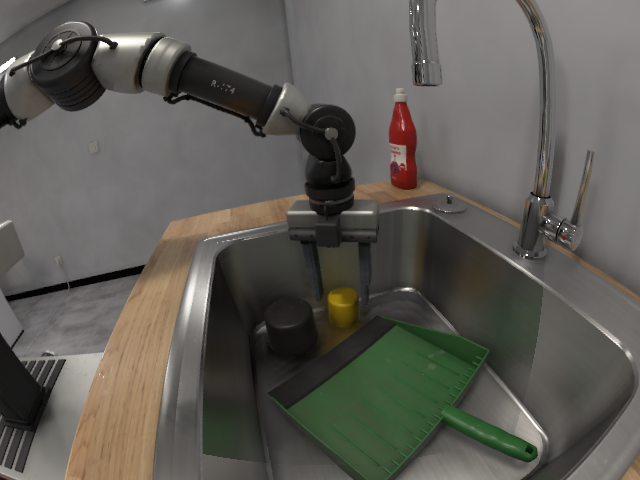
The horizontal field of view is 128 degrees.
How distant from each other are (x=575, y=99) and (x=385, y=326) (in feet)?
1.539

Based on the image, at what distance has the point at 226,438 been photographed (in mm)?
202

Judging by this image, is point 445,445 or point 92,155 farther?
point 92,155

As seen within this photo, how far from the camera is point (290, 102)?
0.973 feet

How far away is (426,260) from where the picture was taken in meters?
0.518

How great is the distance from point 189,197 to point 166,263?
6.351ft

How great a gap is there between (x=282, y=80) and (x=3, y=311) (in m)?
3.030

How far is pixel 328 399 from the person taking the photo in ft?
1.167

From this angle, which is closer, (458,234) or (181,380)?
(181,380)

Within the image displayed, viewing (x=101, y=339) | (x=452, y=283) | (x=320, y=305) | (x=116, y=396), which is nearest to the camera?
(x=116, y=396)

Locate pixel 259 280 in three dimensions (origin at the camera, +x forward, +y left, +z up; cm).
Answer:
(49.3, 10.6, -7.1)

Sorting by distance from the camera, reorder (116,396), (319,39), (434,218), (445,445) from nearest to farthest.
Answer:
1. (116,396)
2. (445,445)
3. (434,218)
4. (319,39)

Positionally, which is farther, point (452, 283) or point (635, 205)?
point (452, 283)

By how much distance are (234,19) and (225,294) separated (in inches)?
86.24

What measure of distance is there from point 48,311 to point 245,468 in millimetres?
2912

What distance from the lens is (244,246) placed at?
18.30 inches

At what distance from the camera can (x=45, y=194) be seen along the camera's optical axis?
5.577ft

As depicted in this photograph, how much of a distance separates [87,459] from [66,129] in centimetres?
262.4

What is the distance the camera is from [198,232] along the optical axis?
1.685ft

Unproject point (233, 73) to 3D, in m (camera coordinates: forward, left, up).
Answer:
(0.283, 0.100, 0.193)

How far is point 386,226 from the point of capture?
0.519 metres

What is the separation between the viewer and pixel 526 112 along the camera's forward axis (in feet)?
1.097

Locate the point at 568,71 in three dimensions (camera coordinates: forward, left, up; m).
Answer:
(0.234, -0.335, 0.227)
